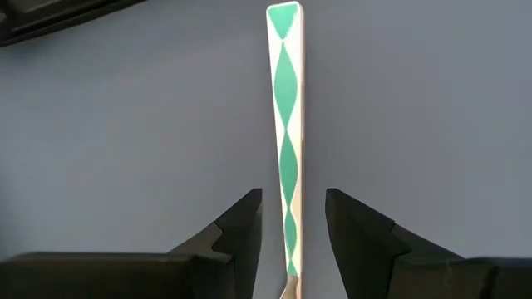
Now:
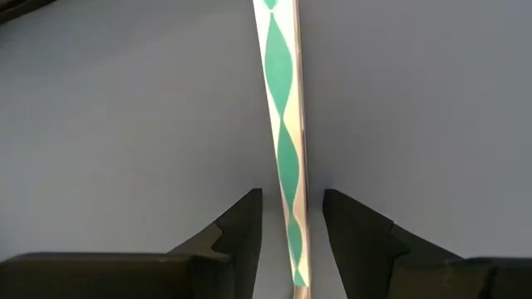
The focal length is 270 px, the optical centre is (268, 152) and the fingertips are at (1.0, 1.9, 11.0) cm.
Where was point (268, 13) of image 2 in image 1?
[280, 43]
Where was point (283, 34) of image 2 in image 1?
[292, 61]
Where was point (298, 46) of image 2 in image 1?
[302, 72]
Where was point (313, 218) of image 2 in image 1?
[307, 215]
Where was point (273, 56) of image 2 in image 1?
[281, 78]
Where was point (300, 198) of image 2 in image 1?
[297, 197]
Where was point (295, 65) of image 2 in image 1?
[298, 86]
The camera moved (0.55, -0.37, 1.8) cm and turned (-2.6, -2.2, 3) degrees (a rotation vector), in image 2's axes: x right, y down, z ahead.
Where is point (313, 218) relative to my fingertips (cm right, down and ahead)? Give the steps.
Same point in image 1: (307, 215)
Lens distortion: small
Corrected for the turn = (307, 215) rotated by (2.6, 2.2, -3) degrees = (320, 200)
Shift in y = 200 - 218 = -18 px
Pixels from centre = 200 - 152 = 48 px
Depth = (focal length * move down - pixels from centre * move ahead) / shift = (270 * (-0.37) - 48 * 1.8) / (-18) = (-99.9 - 86.4) / (-18) = -186.3 / (-18) = 10.4 cm
Right of the camera = (x - centre x) * depth / focal length = (313 - 268) * 10.4 / 270 = 1.7 cm
Down from the camera = (y - centre y) * depth / focal length = (218 - 152) * 10.4 / 270 = 2.5 cm
Offset = (right, down, depth) - fingertips = (1.7, 2.5, 10.4) - (1.0, 1.9, 11.0) = (0.7, 0.6, -0.6) cm
Would the fingertips close on that exact spot? yes
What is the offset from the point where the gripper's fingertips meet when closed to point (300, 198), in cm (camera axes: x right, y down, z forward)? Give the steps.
Same point in image 1: (297, 197)
Lens distortion: small
Corrected for the turn = (297, 197) rotated by (2.6, 2.2, -3) degrees = (309, 183)
Shift in y = 183 - 198 = -15 px
Pixels from centre = 183 - 152 = 31 px
Depth = (focal length * move down - pixels from centre * move ahead) / shift = (270 * (-0.37) - 31 * 1.8) / (-15) = (-99.9 - 55.8) / (-15) = -155.7 / (-15) = 10.4 cm
Right of the camera = (x - centre x) * depth / focal length = (300 - 268) * 10.4 / 270 = 1.2 cm
Down from the camera = (y - centre y) * depth / focal length = (198 - 152) * 10.4 / 270 = 1.8 cm
Offset = (right, down, depth) - fingertips = (1.2, 1.8, 10.4) - (1.0, 1.9, 11.0) = (0.2, -0.1, -0.6) cm
Would the fingertips close on that exact spot? yes
